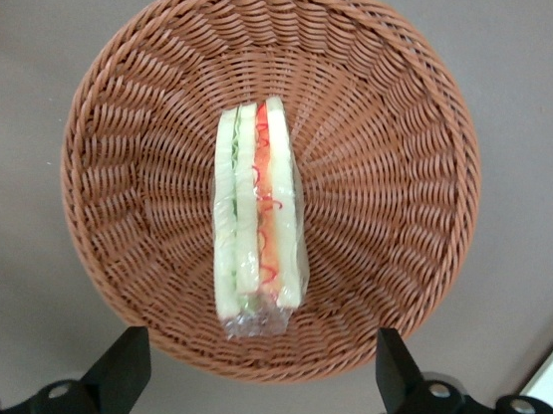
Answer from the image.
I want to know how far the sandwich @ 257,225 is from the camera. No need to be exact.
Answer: 23 cm.
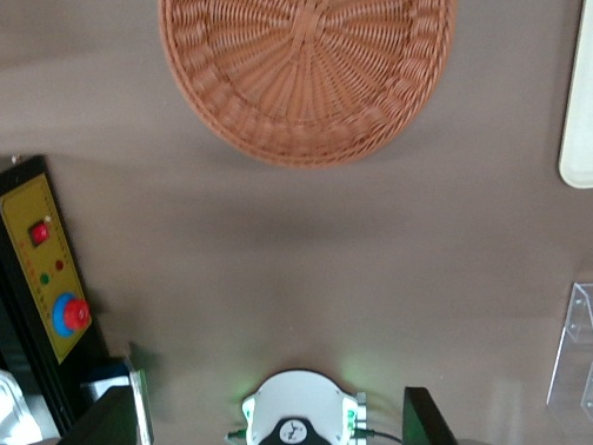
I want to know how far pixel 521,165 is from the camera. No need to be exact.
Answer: 56 cm.
